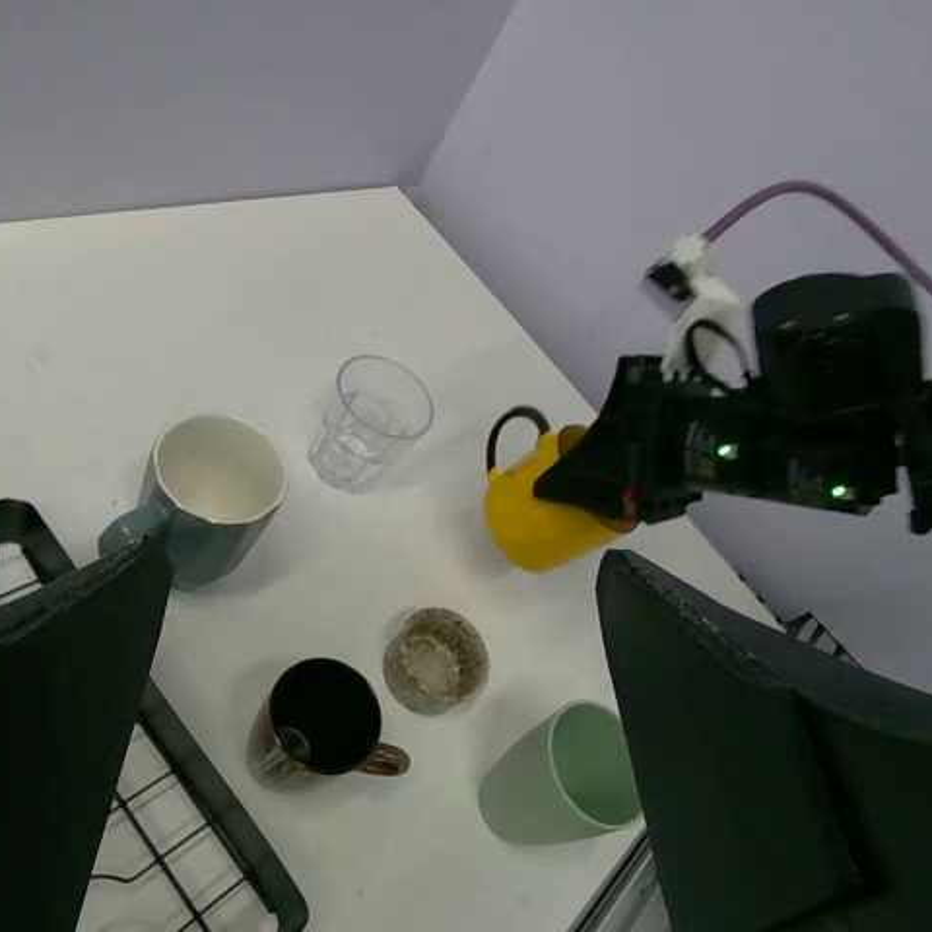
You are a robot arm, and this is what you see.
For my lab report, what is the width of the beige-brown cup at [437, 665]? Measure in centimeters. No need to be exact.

Maybe 8 centimeters.

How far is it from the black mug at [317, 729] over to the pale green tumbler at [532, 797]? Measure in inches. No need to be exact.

Best guess: 6 inches.

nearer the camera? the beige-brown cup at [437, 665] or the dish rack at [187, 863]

That would be the dish rack.

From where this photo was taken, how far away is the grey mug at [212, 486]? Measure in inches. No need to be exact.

The depth is 20 inches.

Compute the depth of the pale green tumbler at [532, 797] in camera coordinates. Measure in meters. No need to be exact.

Somewhere near 0.47 meters.

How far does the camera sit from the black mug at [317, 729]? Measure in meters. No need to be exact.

Its depth is about 0.47 meters.

